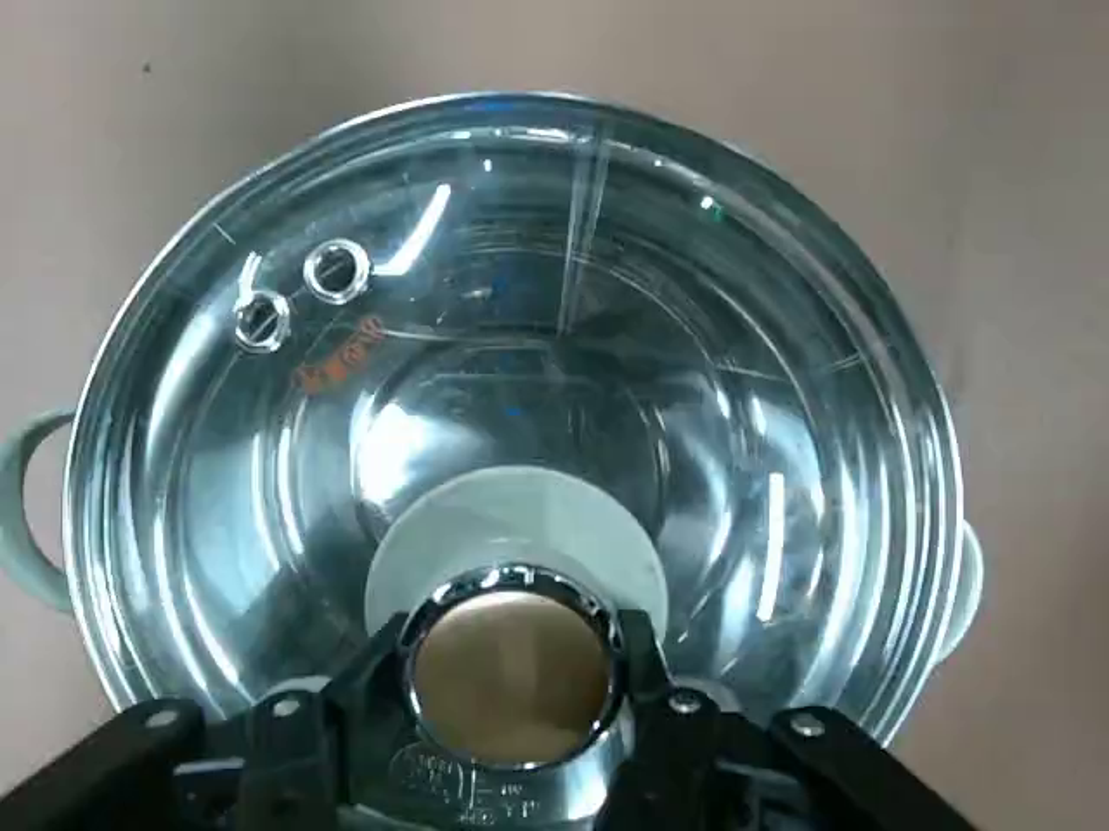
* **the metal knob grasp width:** 1.5 inches.
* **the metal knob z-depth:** 5.1 inches.
